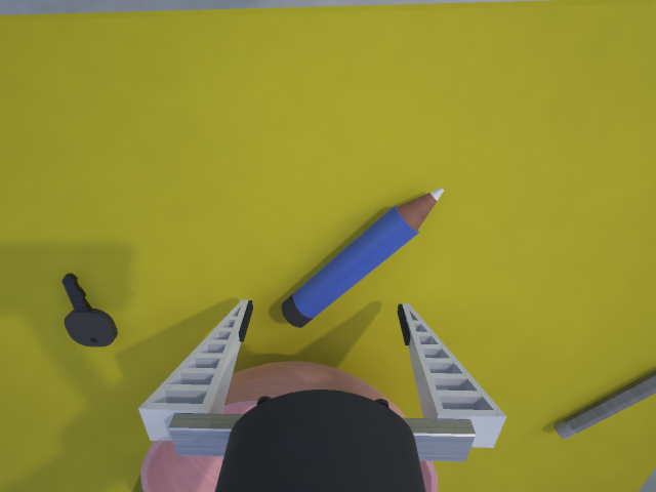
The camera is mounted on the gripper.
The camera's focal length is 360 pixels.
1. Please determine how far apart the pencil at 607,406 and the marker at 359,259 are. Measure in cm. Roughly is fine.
Roughly 20 cm.
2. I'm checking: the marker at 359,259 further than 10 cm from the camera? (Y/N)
Y
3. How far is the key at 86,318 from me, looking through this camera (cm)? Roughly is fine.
It's 19 cm away.
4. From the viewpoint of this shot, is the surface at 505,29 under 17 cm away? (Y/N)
Y
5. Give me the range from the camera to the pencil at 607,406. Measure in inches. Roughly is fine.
Its depth is about 9 in.
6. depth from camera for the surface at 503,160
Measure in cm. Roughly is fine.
Roughly 16 cm from the viewpoint.
